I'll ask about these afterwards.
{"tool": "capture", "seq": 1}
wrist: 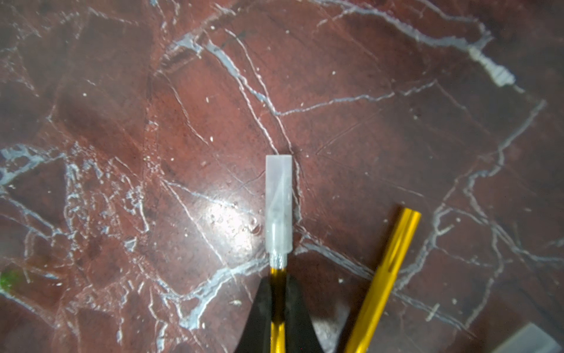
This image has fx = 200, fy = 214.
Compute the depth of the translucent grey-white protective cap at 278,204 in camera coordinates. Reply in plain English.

In this image, the depth of the translucent grey-white protective cap at 278,204 is roughly 0.093 m.

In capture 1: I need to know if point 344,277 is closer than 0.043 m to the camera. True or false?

false

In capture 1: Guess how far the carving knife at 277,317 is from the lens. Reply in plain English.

From where the picture was taken, the carving knife at 277,317 is about 0.093 m away.

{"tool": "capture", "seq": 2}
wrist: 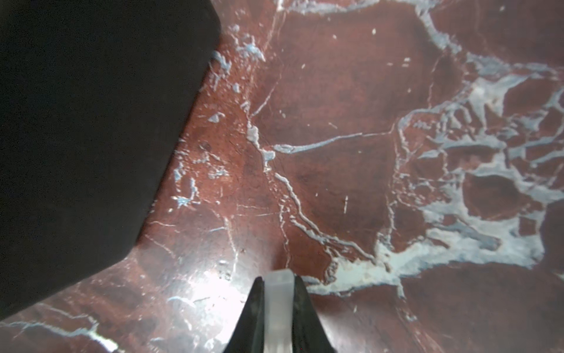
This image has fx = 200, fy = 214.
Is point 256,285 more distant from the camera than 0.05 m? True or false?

true

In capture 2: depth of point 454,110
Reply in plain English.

The camera is separated from point 454,110 by 0.096 m.

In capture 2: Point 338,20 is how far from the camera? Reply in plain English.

As far as I can tell, point 338,20 is 0.105 m from the camera.

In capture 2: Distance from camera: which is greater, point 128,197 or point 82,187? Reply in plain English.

In terms of distance to the camera, between point 128,197 and point 82,187 the larger belongs to point 128,197.

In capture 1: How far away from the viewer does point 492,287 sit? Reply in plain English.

Point 492,287 appears at a camera distance of 0.085 m.

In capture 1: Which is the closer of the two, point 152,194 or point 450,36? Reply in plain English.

Of point 152,194 and point 450,36, the shallower in depth is point 450,36.

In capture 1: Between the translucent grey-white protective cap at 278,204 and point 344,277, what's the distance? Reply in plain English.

The translucent grey-white protective cap at 278,204 and point 344,277 sit about 0.045 m from each other.

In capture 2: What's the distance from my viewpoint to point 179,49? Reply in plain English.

From the lens, point 179,49 is about 0.088 m away.

